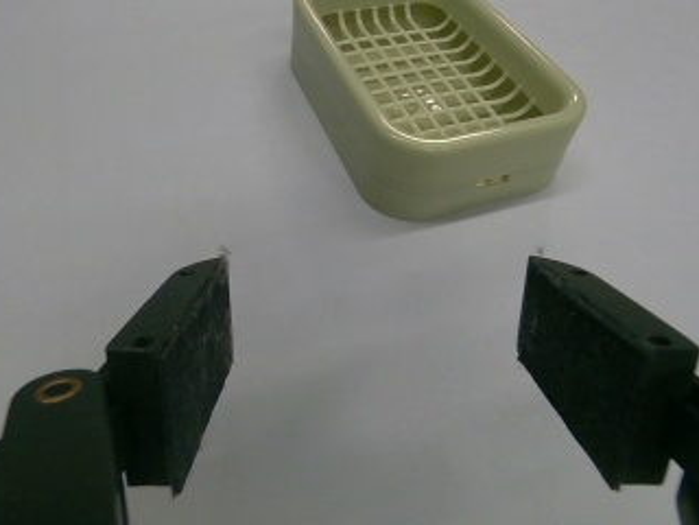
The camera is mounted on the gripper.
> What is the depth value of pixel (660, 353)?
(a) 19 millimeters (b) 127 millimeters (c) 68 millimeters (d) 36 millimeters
c
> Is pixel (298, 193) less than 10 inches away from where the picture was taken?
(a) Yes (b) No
a
